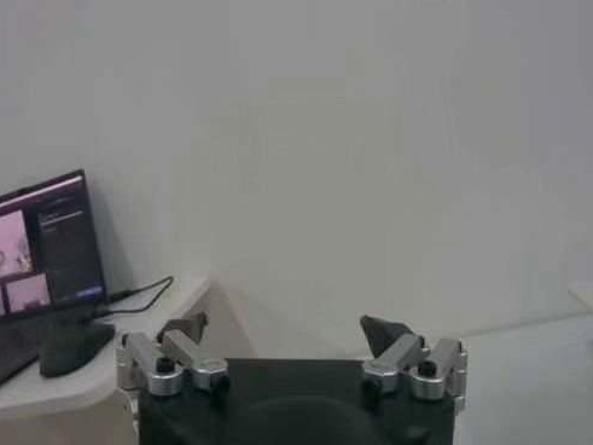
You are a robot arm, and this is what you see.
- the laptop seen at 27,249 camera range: 736 millimeters.
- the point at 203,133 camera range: 688 millimeters.
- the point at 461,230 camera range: 655 millimeters.
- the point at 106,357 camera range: 465 millimeters.
